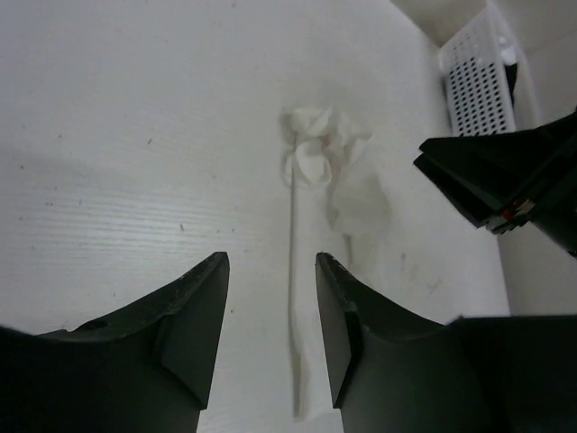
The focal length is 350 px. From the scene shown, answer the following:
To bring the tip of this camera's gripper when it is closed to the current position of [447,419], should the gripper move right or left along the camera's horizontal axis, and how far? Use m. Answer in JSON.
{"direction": "right", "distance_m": 0.024}

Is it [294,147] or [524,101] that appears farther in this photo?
[524,101]

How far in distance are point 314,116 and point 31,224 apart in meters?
0.28

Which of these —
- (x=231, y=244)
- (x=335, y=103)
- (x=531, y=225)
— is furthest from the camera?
(x=531, y=225)

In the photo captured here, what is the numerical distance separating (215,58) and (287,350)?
0.837 feet

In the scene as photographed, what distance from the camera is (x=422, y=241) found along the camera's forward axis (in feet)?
1.59

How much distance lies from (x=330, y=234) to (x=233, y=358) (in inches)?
6.19

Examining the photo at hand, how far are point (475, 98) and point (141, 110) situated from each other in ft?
1.87

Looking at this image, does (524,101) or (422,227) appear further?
(524,101)

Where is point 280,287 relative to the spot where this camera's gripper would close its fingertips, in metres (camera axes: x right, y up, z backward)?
(0.004, -0.040, -0.152)

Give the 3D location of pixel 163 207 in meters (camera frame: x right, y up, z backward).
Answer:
(-0.082, 0.009, -0.244)

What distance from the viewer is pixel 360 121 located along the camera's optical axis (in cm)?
43.5

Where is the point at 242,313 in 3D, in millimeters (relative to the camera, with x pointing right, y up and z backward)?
(-30, -71, -271)

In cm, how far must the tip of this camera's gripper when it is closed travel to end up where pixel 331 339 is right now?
5.1

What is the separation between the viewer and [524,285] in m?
0.70

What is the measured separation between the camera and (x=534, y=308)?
2.253ft

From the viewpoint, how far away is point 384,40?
1.726 ft

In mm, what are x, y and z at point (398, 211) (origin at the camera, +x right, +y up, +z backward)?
(153, 13, -458)

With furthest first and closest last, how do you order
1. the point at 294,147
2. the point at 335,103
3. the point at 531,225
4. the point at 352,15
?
the point at 531,225, the point at 352,15, the point at 335,103, the point at 294,147

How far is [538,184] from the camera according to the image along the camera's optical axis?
0.837 ft

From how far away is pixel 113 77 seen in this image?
0.24 m

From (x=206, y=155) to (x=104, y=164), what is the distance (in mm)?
78

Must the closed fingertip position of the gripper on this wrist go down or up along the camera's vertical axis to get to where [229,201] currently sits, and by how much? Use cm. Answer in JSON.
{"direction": "up", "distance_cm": 3.3}

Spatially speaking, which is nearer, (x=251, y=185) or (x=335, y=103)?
(x=251, y=185)

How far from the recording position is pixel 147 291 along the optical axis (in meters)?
0.23

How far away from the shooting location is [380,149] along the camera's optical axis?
0.46 m

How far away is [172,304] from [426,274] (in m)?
0.45
